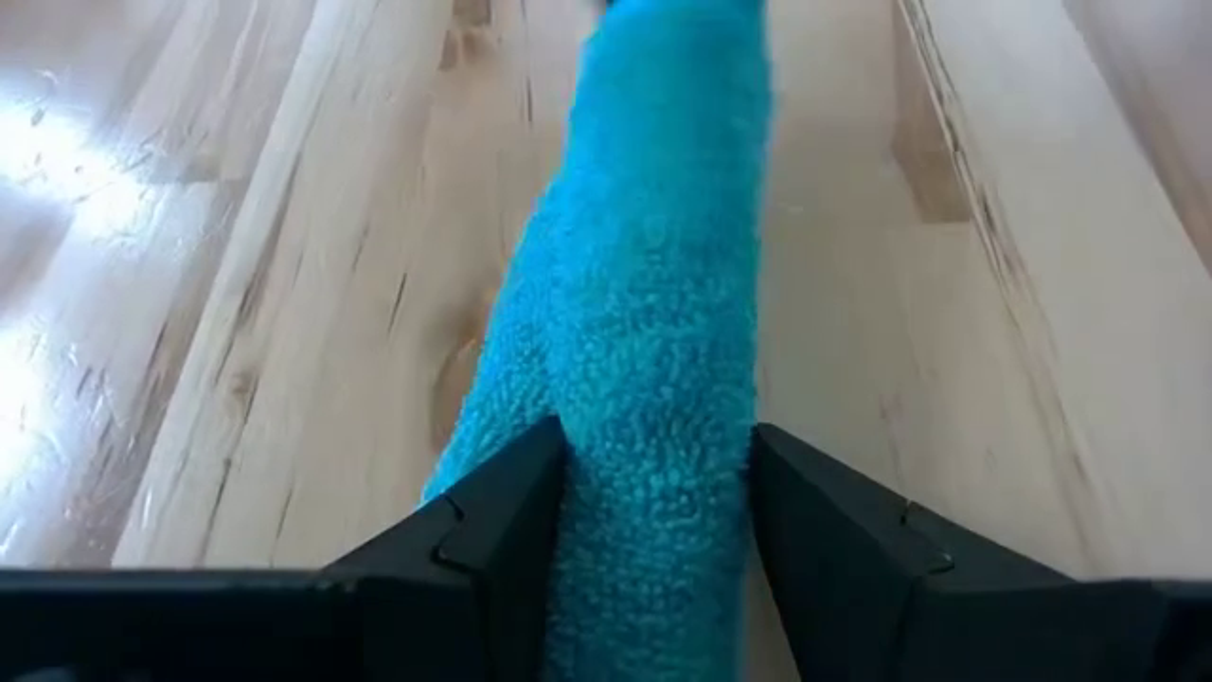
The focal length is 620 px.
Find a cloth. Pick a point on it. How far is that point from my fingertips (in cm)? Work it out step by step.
Where the fingertips would meet: pixel (668, 453), depth ≈ 11.0 cm
Cloth: pixel (644, 360), depth ≈ 10.2 cm
Forward = object depth − fingertip depth = 10.2 − 11.0 = -0.8 cm
Right of the fingertips ≈ -0.5 cm
Down from the fingertips ≈ -1.7 cm
Distance = √(forward² + right² + down²) = √((-0.8)² + (-0.5)² + (-1.7)²) = 1.9 cm
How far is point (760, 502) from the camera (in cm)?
9.7
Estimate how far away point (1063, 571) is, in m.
0.10
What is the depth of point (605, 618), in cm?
9.1
